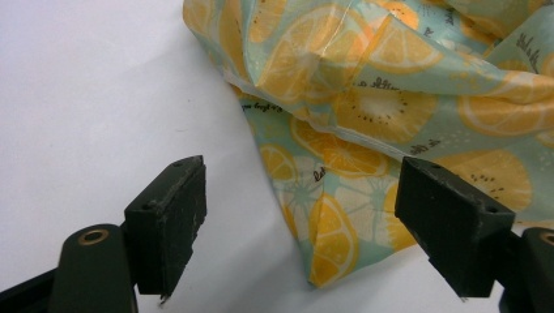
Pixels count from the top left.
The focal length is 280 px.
Farther one, pixel [446, 191] or pixel [431, 12]?
(A) pixel [446, 191]
(B) pixel [431, 12]

(B) pixel [431, 12]

Distance of pixel [84, 39] from the lens?
(A) 19.8cm
(B) 34.4cm

(A) 19.8cm

Distance of pixel [93, 286] from the lens?
(A) 7.5cm
(B) 11.0cm
(C) 5.1cm

(C) 5.1cm

How far into the scene is pixel [439, 80], counting from the camera?
(A) 20.2cm
(B) 14.4cm
(C) 10.3cm

(C) 10.3cm

